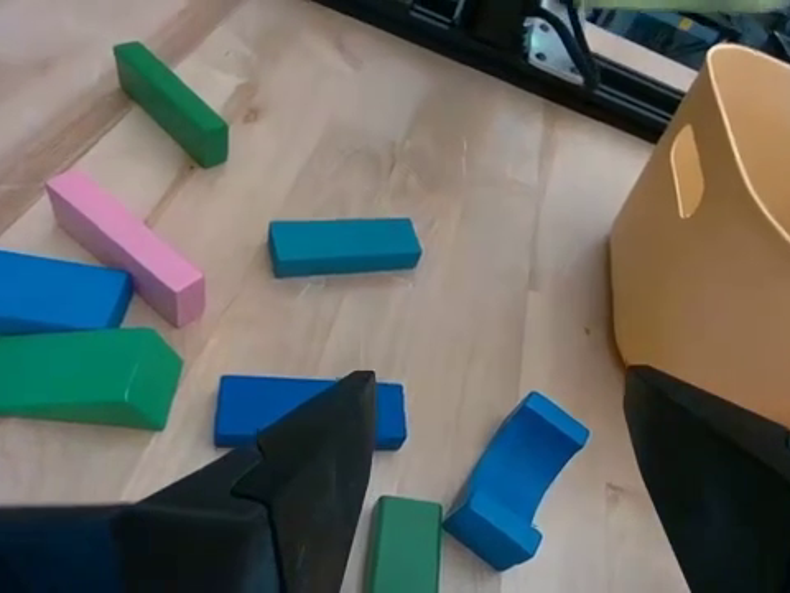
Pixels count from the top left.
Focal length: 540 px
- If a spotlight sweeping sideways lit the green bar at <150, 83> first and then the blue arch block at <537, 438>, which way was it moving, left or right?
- Right
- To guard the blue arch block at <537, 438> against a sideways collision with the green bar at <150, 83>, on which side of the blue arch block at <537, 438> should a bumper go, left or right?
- Left
